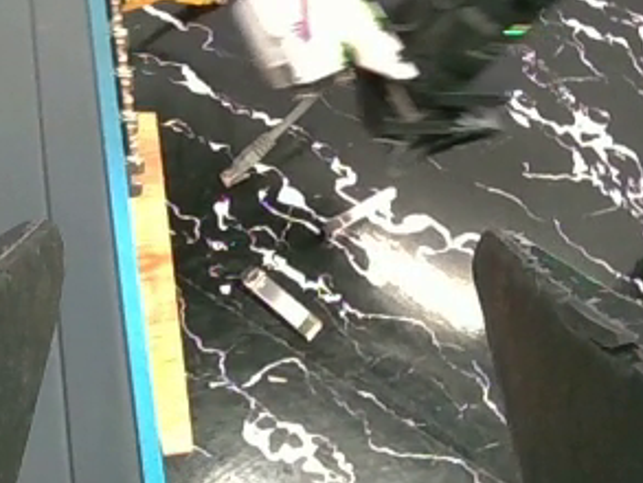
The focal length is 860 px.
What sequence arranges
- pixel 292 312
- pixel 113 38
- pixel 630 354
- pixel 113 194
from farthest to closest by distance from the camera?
pixel 292 312 > pixel 113 38 > pixel 113 194 > pixel 630 354

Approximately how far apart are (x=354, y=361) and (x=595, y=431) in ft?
1.479

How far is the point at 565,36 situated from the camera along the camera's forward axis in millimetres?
691

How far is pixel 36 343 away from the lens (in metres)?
0.138

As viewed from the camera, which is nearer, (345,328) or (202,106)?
(345,328)

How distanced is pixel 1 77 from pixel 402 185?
0.407 m

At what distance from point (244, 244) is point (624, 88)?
33.7 centimetres

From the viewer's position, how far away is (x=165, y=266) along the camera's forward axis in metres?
0.538

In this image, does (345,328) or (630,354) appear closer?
(630,354)

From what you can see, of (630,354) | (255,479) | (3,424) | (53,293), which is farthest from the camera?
(255,479)

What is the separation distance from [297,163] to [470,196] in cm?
12.6

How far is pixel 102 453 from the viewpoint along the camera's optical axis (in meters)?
0.199

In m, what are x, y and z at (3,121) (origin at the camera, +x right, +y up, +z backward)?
(-0.085, 0.032, -0.222)

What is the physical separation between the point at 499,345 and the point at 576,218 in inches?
19.90

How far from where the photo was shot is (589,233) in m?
0.623

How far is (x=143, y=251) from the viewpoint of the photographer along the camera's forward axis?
535mm

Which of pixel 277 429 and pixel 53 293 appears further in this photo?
pixel 277 429

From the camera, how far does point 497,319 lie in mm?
147

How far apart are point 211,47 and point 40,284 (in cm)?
50.3

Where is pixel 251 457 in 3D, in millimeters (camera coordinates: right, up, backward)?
(-42, -125, -516)

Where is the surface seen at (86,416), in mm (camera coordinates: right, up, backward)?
(-55, -40, -201)

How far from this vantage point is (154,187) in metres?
0.557

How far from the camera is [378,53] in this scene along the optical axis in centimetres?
41.1
